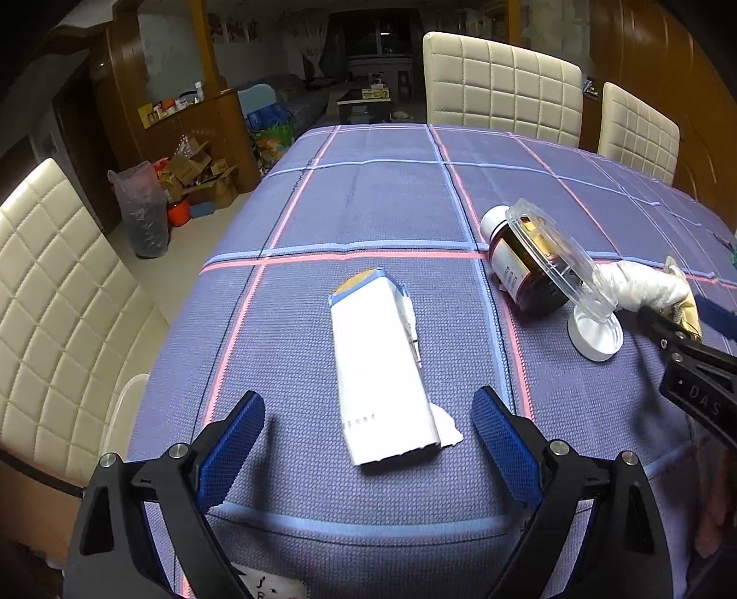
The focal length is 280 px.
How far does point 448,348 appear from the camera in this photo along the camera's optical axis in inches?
5.57

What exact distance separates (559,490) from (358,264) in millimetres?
166

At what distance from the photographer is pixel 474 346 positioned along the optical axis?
14.1 centimetres

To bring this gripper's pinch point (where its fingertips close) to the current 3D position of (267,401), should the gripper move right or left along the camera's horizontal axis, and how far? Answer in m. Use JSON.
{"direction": "left", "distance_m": 0.050}

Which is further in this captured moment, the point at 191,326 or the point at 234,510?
the point at 191,326

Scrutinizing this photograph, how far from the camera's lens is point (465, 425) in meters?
0.115

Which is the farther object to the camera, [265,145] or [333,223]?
[265,145]

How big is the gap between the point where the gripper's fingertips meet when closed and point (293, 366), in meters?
0.041

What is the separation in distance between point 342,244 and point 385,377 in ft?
0.409

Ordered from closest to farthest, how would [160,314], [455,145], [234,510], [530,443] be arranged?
[530,443] < [234,510] < [455,145] < [160,314]

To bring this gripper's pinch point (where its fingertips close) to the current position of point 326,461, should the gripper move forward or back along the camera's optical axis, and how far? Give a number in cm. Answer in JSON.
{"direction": "back", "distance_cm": 2.0}

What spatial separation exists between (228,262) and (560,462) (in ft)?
0.766

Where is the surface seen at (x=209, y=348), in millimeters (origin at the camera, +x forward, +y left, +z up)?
(152, 97, -22)

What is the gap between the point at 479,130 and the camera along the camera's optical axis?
0.387 m

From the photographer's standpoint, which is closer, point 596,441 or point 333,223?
point 596,441

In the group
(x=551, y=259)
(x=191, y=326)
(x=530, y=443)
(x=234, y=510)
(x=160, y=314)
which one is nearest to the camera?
(x=530, y=443)

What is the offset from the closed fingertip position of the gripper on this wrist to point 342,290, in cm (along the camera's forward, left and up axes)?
(1.0, 1.3, 4.6)

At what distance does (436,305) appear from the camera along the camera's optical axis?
15.9 centimetres

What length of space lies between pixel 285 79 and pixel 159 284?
434.7 cm

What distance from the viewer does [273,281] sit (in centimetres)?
18.2

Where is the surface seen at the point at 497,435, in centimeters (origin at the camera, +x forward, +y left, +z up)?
(8.7, -4.6, -4.4)

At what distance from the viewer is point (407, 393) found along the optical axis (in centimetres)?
9.6

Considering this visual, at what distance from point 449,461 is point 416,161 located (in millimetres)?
304

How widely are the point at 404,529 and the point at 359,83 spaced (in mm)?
5911

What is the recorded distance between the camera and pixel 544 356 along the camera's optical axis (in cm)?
13.2

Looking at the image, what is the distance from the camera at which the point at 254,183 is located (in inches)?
76.95

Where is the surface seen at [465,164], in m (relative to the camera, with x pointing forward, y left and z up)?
(0.284, -0.113, 0.173)
